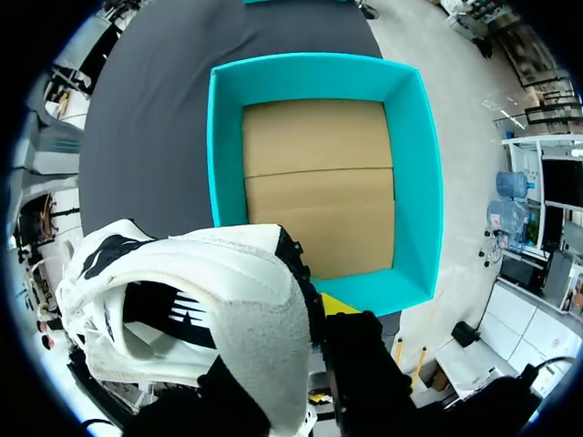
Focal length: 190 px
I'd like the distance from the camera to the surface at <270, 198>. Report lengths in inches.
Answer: The camera is 13.1 in from the surface at <270, 198>.
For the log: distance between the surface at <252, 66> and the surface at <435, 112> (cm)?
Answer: I'd say 147.5 cm.
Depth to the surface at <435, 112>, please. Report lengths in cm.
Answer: The camera is 100.7 cm from the surface at <435, 112>.
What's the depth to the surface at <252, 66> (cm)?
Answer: Approximately 17.9 cm.
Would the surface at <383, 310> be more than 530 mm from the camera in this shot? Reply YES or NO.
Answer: NO
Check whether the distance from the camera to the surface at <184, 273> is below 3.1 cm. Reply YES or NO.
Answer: NO
